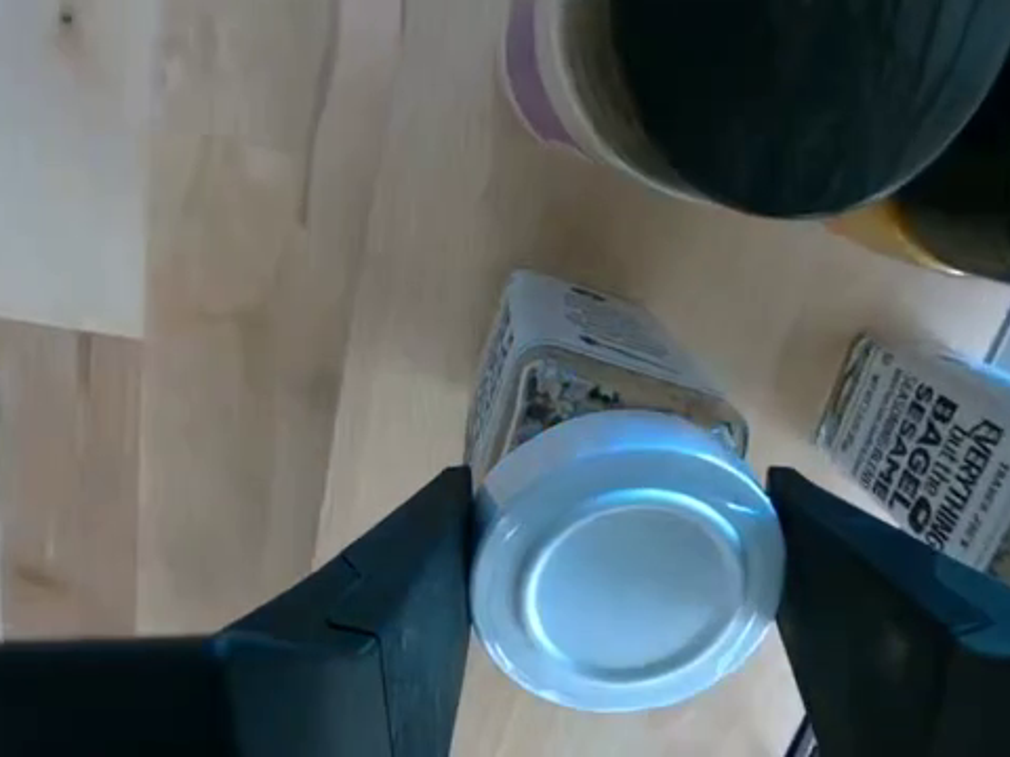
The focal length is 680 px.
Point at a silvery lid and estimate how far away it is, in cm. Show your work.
Location: (630, 566)
Opposite edges: (476, 560), (783, 560)
Apparent span = 783 - 476 = 307 px
Real span: about 4.0 cm
Depth = focal length * real span / apparent span = 680 * 4.0 / 307 = 8.9 cm
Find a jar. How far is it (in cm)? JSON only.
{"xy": [1008, 476], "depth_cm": 15.4}
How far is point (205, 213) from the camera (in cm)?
20.6
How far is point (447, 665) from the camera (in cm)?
8.2
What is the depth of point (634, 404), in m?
0.111
